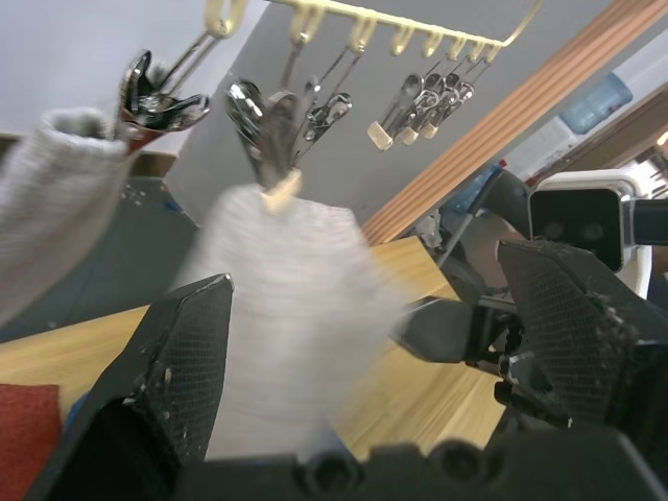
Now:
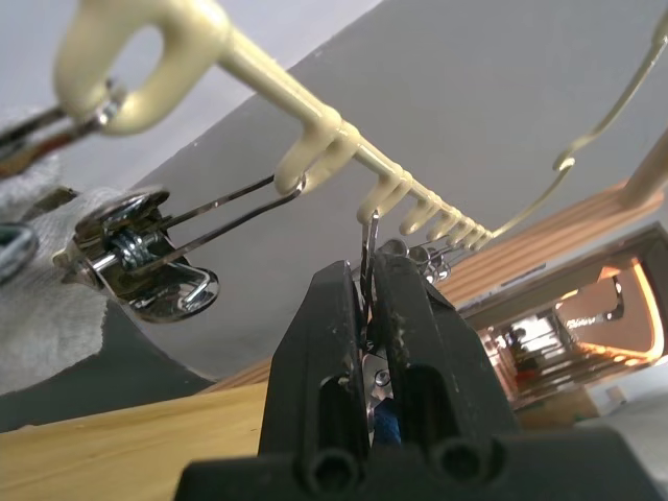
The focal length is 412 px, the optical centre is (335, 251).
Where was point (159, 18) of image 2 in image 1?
out of view
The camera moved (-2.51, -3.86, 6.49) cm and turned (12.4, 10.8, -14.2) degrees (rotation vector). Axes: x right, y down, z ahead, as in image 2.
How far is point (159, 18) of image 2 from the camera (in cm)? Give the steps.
Same point in image 1: out of view, so can't triangulate
Depth ≈ 6.3 cm
